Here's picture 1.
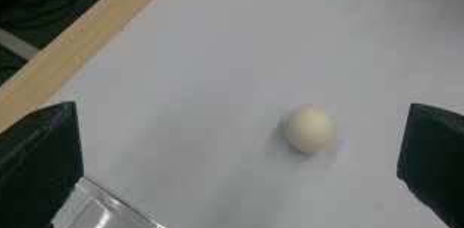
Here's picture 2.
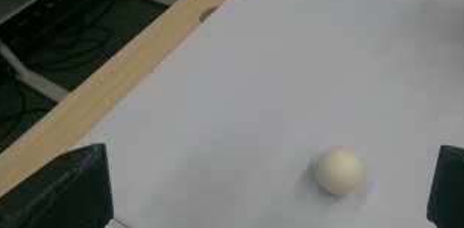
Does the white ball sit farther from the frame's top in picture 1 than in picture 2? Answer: No
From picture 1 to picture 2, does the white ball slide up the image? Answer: No
